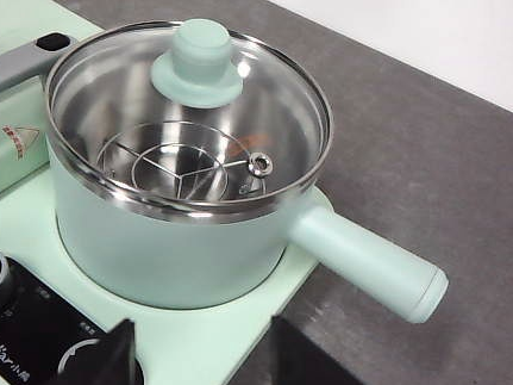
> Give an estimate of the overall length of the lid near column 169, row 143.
From one end to the other, the lid near column 169, row 143 is roughly 15.3 centimetres.
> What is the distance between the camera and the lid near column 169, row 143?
The picture puts the lid near column 169, row 143 at a depth of 34.6 centimetres.
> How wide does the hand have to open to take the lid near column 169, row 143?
The physical width of the lid near column 169, row 143 comes out to 10.0 centimetres.
